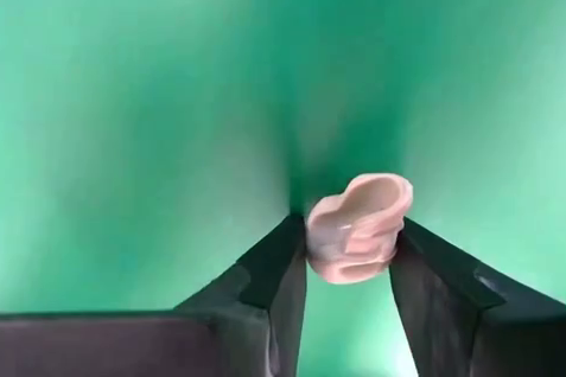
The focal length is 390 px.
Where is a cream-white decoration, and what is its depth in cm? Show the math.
Location: (358, 228)
Edge pixels: (306, 228), (402, 228)
Span in the image = 402 - 306 = 96 px
True span ~ 2.3 cm
Depth = focal length * true span / span in the image = 390 * 2.3 / 96 = 9.3 cm
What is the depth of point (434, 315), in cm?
7.4
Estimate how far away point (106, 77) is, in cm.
8.3
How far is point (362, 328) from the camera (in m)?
0.135
